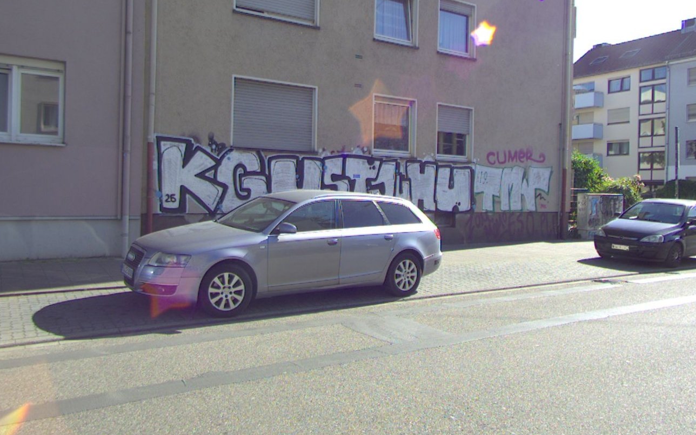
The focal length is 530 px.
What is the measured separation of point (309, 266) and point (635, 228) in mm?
8758

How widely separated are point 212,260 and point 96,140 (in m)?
4.68

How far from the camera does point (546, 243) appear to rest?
48.7 feet

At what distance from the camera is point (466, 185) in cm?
1510

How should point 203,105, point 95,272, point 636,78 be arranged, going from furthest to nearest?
1. point 636,78
2. point 203,105
3. point 95,272

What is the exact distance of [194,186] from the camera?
10538mm

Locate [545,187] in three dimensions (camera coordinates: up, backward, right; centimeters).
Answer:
(91, -1707, 607)

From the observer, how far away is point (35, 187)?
28.9 feet

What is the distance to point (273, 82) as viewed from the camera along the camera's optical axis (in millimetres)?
11526

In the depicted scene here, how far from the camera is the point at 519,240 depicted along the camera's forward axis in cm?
1542

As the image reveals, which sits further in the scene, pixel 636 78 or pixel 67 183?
pixel 636 78

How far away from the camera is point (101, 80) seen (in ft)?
30.5

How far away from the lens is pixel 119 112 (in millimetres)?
9496

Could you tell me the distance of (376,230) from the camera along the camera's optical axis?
769 centimetres

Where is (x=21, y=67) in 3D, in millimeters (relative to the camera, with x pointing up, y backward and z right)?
(2517, -8758, -5722)

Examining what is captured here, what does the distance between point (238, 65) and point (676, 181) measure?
127ft

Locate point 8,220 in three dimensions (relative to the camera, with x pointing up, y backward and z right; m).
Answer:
(-0.06, -8.64, -5.80)

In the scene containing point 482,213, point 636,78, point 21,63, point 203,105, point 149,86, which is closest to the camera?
point 21,63

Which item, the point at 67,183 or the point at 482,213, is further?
the point at 482,213

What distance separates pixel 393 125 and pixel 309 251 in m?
8.80

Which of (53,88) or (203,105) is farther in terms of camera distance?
(203,105)

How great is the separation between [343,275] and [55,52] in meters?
6.37

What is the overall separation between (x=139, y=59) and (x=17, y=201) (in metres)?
3.28
